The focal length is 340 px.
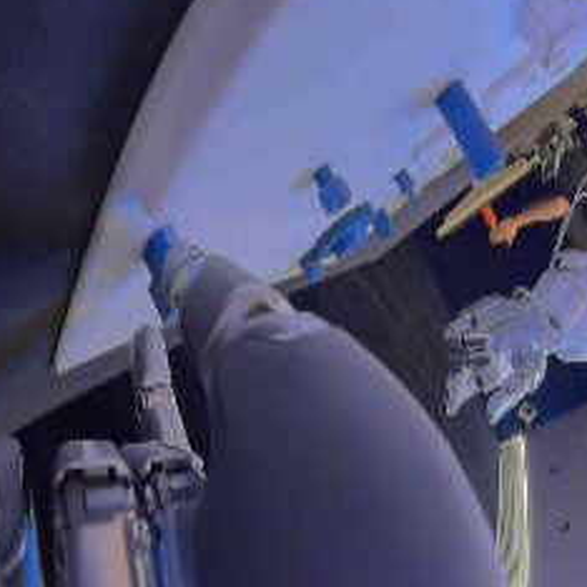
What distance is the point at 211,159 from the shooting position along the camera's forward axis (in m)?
0.09

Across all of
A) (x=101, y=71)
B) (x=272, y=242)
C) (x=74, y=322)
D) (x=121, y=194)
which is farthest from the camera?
(x=272, y=242)

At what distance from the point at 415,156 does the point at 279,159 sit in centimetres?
17.5

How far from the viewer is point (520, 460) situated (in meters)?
2.28

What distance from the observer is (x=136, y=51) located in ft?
0.24

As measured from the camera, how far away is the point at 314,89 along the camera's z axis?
96 millimetres

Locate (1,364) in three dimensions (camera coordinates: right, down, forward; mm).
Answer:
(-134, 18, 118)

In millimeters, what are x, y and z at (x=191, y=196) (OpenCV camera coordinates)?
(-30, -24, 101)

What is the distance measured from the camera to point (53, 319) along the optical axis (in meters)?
0.13

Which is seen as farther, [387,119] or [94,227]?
[387,119]

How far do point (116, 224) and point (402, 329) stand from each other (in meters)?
1.65

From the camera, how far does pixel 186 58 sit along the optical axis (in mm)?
76

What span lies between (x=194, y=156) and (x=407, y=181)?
0.24 meters

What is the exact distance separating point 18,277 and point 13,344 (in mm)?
42

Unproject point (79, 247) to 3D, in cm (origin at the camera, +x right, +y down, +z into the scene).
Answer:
(-7.7, -1.8, 10.9)

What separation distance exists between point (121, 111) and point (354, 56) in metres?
0.07

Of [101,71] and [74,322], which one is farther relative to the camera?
[74,322]

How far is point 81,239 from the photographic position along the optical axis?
108 millimetres

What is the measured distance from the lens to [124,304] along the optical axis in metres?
0.16

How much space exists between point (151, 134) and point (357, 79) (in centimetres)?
6.4

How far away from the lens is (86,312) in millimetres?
134

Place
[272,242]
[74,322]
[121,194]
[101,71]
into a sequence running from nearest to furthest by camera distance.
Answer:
1. [101,71]
2. [121,194]
3. [74,322]
4. [272,242]

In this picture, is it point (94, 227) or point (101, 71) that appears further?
point (94, 227)
